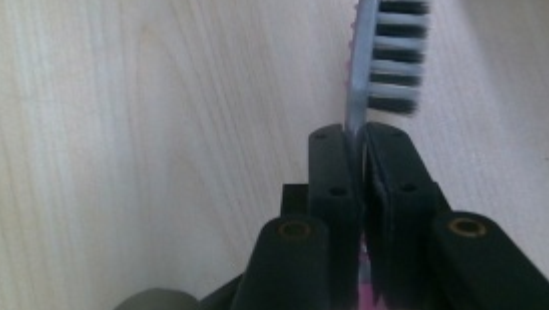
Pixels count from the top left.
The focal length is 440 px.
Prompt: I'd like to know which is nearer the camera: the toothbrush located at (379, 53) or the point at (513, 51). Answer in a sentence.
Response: Of the toothbrush located at (379, 53) and the point at (513, 51), the lower depth value goes to the toothbrush located at (379, 53).

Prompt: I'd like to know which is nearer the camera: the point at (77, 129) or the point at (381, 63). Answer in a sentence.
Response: Of the point at (77, 129) and the point at (381, 63), the lower depth value goes to the point at (381, 63).

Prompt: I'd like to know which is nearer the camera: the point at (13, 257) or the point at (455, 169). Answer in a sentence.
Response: Of the point at (13, 257) and the point at (455, 169), the lower depth value goes to the point at (455, 169).

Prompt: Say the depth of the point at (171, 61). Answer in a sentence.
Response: The camera is separated from the point at (171, 61) by 14.2 cm.

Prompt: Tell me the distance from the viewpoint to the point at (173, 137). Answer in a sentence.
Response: Looking through the camera, the point at (173, 137) is about 14.1 cm away.

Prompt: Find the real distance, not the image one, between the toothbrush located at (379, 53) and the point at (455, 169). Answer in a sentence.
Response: The 3D distance between the toothbrush located at (379, 53) and the point at (455, 169) comes to 5.1 cm.

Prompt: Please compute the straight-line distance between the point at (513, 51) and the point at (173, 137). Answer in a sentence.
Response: Taking depth into account, the point at (513, 51) and the point at (173, 137) are 10.8 cm apart.

